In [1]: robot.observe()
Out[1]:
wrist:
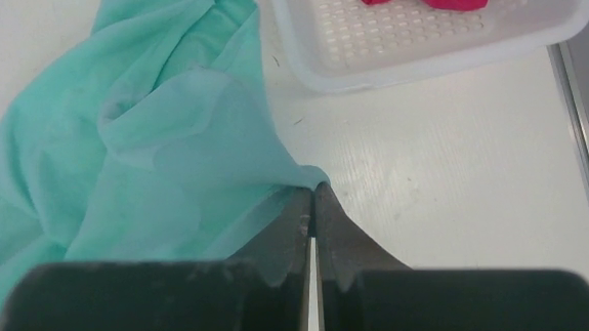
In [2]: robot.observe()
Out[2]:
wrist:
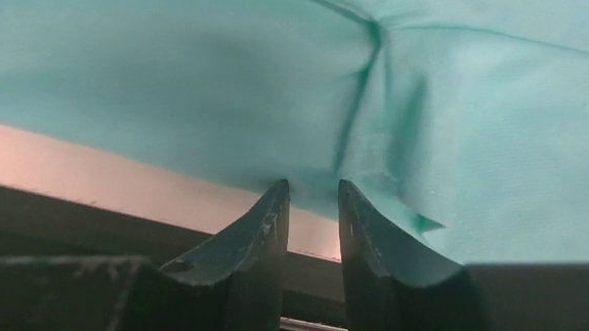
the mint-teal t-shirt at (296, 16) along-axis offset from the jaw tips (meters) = 0.05
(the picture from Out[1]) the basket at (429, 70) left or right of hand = right
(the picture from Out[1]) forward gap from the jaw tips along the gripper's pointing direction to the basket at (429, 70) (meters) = 0.17
